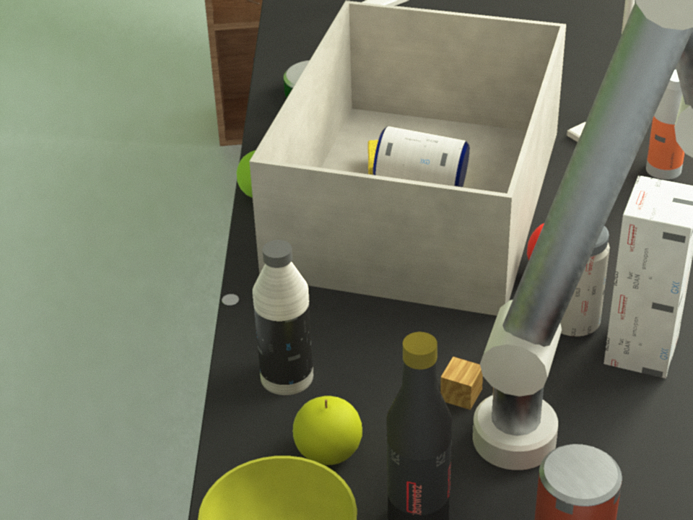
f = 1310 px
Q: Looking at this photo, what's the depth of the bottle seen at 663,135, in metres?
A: 1.68
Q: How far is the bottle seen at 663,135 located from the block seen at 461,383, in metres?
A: 0.51
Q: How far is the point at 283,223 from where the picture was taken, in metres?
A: 1.52
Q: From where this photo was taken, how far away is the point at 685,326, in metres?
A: 1.49
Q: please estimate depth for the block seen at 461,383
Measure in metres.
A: 1.38
